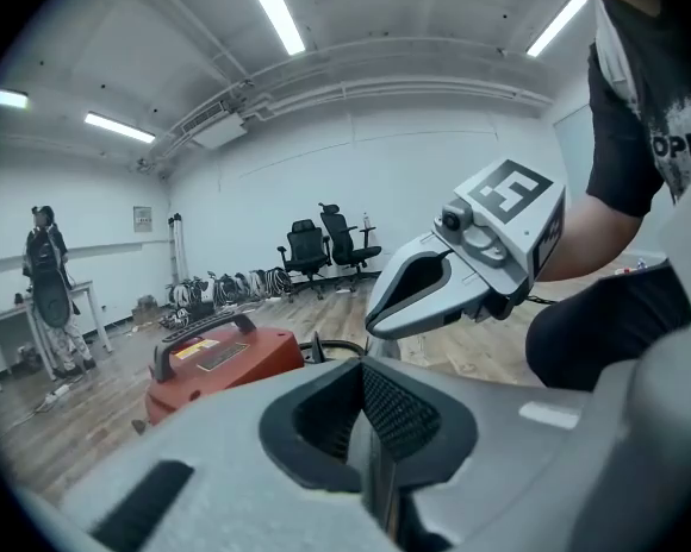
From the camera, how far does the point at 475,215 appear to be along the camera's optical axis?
122 mm

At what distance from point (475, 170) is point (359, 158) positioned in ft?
6.19

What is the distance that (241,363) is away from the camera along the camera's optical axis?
16.6cm

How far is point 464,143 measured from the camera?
215.5 centimetres

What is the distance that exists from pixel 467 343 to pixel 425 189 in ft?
7.94

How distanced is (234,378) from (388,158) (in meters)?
3.06

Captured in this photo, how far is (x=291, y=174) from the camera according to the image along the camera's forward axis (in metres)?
2.68

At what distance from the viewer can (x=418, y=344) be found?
84.2 centimetres

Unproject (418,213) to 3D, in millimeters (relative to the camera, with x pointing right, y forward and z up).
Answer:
(1090, 2482, 941)

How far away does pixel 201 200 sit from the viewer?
302.0 cm

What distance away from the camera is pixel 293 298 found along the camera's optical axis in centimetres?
230.8

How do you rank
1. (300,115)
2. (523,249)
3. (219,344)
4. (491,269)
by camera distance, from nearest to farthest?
(523,249) → (491,269) → (219,344) → (300,115)

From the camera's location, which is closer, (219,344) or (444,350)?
(219,344)

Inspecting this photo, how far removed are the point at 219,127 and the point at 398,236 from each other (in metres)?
3.45

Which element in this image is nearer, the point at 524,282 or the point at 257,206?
the point at 524,282

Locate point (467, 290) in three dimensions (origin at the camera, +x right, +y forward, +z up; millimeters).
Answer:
(91, 118, -12)

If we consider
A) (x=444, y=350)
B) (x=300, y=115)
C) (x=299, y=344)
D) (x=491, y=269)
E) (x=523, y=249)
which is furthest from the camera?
(x=300, y=115)

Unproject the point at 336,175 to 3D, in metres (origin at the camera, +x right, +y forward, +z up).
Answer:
(-0.152, 2.578, 1.565)

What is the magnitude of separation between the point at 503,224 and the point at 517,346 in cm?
88.1

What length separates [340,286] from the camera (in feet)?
8.03

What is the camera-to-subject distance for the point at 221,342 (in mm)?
232

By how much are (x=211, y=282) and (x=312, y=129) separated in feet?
10.07

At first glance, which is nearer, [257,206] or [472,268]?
[472,268]
